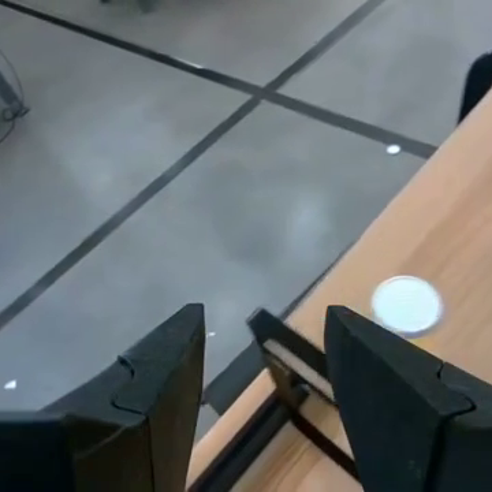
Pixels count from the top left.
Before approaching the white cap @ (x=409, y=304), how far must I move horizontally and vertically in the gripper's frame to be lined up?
right by 6.6 centimeters, down by 3.2 centimeters
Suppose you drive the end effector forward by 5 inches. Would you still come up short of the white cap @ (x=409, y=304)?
no
